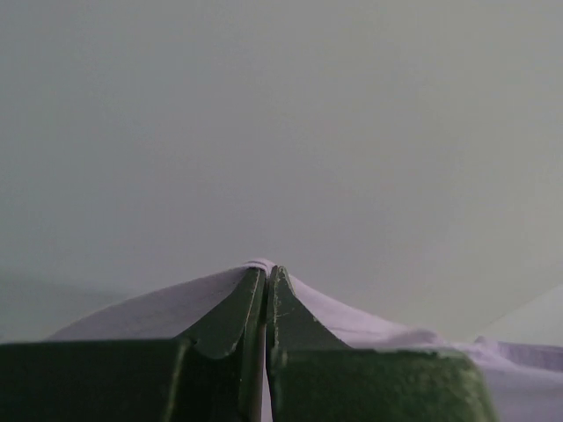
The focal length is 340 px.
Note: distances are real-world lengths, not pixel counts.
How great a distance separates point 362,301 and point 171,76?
446mm

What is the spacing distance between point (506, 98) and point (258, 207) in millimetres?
258

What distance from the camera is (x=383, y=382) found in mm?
31

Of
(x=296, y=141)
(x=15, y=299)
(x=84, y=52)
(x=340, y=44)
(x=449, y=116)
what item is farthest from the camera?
(x=15, y=299)

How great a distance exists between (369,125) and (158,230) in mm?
221

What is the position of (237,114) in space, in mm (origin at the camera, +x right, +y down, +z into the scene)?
(-39, -77, 265)

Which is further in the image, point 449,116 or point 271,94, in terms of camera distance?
point 449,116

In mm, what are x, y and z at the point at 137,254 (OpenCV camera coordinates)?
(-153, 42, 349)

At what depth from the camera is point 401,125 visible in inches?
12.29

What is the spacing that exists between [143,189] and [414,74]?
0.807ft

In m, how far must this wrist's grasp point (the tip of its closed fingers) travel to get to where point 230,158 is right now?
0.166

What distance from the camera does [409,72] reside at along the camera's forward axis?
0.902 feet

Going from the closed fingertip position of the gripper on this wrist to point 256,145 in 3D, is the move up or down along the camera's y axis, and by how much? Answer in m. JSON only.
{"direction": "up", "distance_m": 0.082}

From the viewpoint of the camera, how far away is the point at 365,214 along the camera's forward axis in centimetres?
39.3

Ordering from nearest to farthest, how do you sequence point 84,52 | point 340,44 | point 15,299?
point 84,52 → point 340,44 → point 15,299

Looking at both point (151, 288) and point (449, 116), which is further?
point (151, 288)

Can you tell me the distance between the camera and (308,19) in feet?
0.751

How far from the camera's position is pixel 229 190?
1.043 feet

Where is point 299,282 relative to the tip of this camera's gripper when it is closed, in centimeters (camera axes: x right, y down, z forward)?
(2.5, 6.8, 31.2)

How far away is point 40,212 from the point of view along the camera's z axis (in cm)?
28.4

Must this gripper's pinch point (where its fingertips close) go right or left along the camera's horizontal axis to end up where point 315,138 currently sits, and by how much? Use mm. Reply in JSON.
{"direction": "right", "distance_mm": 33}

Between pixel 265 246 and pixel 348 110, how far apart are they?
0.178 metres

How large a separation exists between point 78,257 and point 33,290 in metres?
0.070

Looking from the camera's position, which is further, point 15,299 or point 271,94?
point 15,299

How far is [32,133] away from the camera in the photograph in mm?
237

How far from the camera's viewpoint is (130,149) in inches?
10.40

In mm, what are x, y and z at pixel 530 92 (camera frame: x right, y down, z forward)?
(232, -115, 323)
